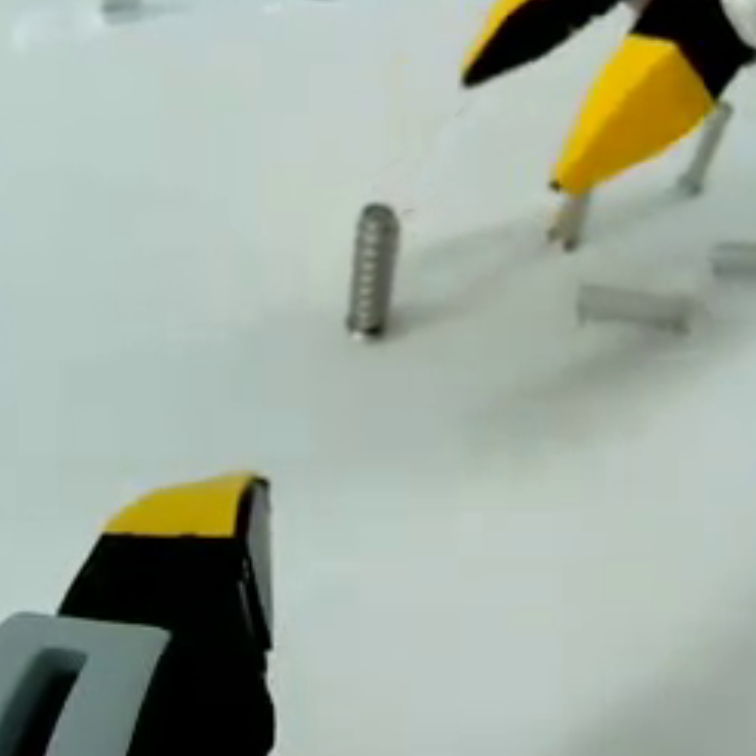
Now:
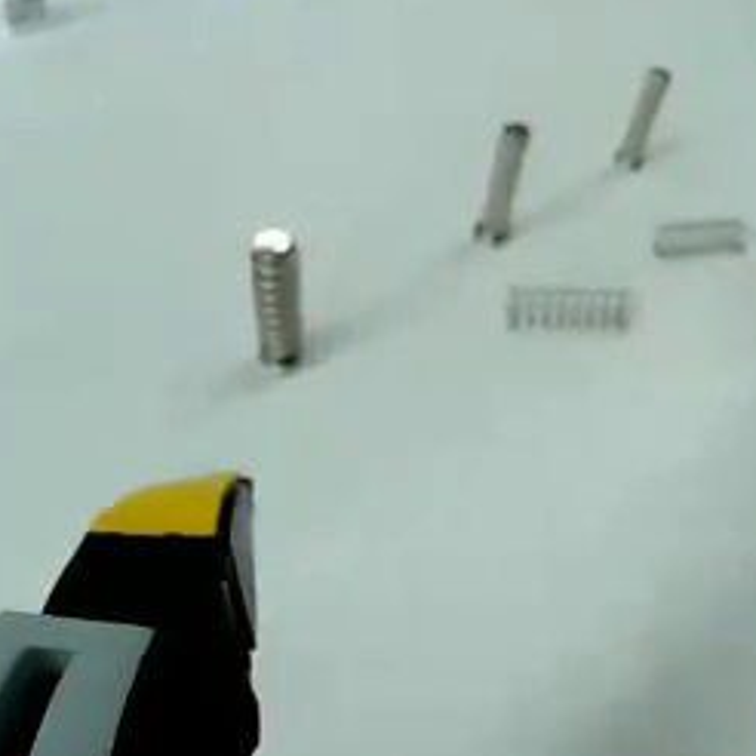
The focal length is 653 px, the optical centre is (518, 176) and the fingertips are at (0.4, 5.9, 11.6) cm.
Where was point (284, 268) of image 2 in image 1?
[387, 238]
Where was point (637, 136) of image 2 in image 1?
[700, 165]
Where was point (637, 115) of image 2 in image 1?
[702, 145]
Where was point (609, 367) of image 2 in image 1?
[668, 369]
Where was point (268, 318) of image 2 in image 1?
[362, 286]
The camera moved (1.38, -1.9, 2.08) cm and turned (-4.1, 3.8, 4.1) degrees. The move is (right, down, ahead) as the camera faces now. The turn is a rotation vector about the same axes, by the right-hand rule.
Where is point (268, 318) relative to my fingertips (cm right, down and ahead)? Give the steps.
In image 1: (362, 286)
Lens distortion: too large to triangulate
Depth by eye: about 19.8 cm
Right of the camera: about -8.1 cm
Down from the camera: about 4.6 cm
From the fingertips = (right, down, depth) - fingertips = (-8.1, 4.6, 19.8) - (0.4, 5.9, 11.6) = (-8.5, -1.3, 8.2) cm
If I closed now, would that point be between the fingertips? no
